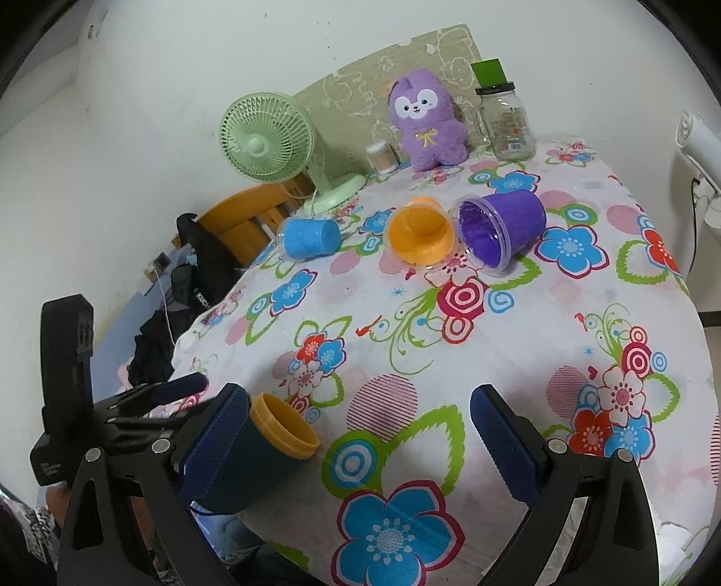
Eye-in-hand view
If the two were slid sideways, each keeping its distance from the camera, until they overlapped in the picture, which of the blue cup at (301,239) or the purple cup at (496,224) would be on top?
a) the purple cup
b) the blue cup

a

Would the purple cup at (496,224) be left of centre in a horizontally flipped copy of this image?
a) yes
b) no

a

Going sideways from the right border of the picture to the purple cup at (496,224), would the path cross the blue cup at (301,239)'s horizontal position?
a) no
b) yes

a

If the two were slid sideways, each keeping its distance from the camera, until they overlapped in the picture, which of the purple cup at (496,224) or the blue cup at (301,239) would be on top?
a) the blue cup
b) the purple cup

b

